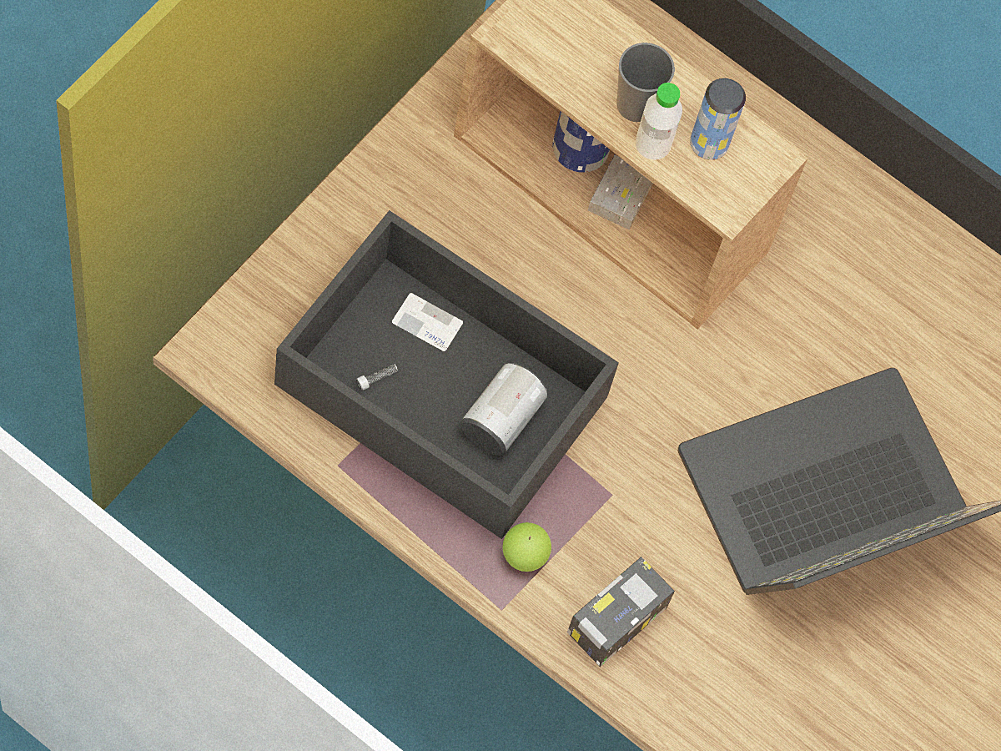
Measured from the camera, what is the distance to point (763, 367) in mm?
3971

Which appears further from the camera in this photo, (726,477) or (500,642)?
(500,642)

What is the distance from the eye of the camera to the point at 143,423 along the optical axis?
14.690 ft

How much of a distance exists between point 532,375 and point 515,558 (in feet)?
0.843

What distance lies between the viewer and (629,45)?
3.831 metres

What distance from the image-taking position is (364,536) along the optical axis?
4.633m

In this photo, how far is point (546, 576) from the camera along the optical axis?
3814mm

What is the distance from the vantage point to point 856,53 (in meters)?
5.097

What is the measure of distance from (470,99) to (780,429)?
2.071 ft

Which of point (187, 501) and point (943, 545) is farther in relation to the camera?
point (187, 501)

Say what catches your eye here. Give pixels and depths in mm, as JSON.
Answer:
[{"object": "can", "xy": [504, 409], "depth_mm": 3822}, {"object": "laptop", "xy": [825, 484], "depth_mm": 3894}]

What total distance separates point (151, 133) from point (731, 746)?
1107 mm

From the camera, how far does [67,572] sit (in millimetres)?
3524

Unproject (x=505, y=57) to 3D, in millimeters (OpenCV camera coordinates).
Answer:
(6, -426, 3804)

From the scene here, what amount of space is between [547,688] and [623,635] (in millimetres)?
863

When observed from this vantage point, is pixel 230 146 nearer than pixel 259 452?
Yes

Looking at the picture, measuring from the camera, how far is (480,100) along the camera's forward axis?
4011 millimetres

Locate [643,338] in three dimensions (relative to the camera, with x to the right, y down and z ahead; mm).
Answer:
(200, -52, 3971)
